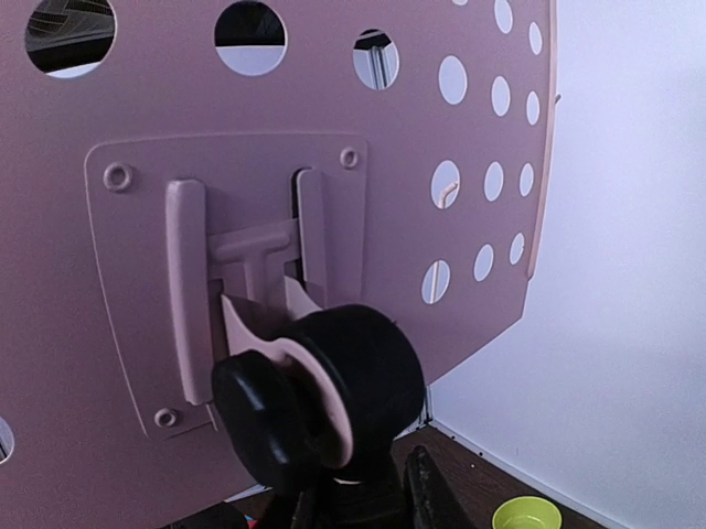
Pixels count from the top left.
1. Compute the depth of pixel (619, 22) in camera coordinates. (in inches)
13.6 inches
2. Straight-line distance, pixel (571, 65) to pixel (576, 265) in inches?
11.9 inches
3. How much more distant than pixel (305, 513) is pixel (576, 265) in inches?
17.6 inches
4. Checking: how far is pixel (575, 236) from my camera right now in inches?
19.9 inches
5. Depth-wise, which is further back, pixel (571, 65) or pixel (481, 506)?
pixel (481, 506)
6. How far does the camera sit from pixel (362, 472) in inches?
2.4 inches
